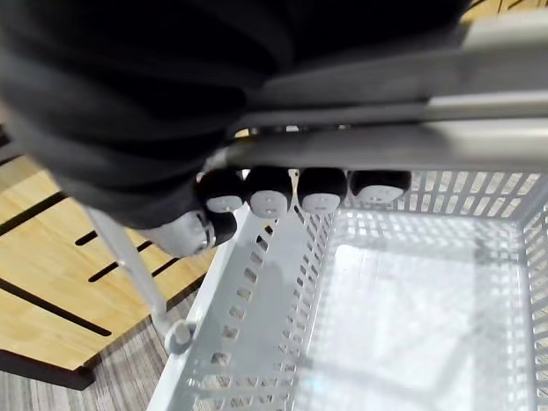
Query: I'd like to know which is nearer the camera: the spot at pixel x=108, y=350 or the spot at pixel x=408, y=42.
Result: the spot at pixel x=408, y=42
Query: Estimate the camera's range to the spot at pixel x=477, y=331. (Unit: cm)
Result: 27.2 cm
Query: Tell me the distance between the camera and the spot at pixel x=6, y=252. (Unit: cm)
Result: 42.5 cm
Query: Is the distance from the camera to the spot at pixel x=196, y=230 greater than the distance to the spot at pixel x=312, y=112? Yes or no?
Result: yes
